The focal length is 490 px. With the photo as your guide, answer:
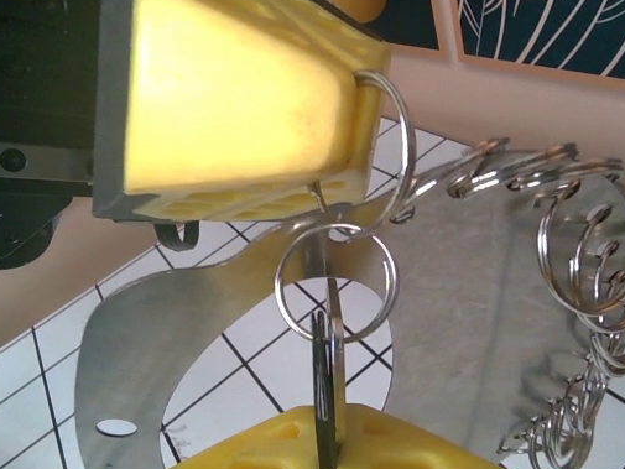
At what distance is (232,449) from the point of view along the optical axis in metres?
0.07

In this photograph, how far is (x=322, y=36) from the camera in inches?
3.20

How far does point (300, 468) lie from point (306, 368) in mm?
416

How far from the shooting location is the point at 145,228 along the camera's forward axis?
74.8 centimetres

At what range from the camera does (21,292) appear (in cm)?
70.3

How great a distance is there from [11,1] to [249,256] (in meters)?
0.08

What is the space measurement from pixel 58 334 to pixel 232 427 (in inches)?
13.07

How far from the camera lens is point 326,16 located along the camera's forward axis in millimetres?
101

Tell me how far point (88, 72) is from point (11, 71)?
0.054ft

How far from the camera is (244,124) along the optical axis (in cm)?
7.3

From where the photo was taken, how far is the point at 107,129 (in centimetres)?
9.0

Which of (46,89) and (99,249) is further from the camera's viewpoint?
(99,249)

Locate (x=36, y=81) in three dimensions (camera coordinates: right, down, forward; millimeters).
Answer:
(-66, -37, 119)

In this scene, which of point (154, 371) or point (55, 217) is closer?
point (154, 371)

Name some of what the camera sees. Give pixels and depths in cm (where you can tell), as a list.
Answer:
- wire rings [599, 267]
- keyring [392, 281]
- key [323, 379]: 7.2 cm

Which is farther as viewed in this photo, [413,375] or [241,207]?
[413,375]

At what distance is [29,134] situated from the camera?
4.93 inches

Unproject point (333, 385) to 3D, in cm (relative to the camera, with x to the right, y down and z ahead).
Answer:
(0.3, 2.2, 7.2)
